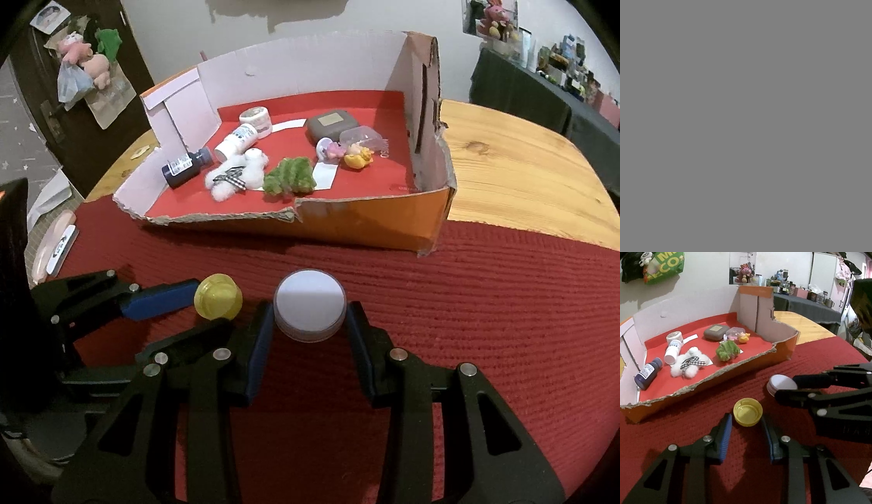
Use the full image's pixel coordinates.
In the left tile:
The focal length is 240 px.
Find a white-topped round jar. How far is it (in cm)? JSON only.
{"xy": [309, 307], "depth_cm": 11.8}
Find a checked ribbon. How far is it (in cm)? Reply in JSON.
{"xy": [237, 176], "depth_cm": 18.9}
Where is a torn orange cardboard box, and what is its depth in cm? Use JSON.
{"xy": [372, 225], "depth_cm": 11.5}
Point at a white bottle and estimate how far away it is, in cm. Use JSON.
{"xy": [237, 144], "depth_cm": 22.3}
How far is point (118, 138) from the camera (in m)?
0.93
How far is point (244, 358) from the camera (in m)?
0.08
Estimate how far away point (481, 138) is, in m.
0.21
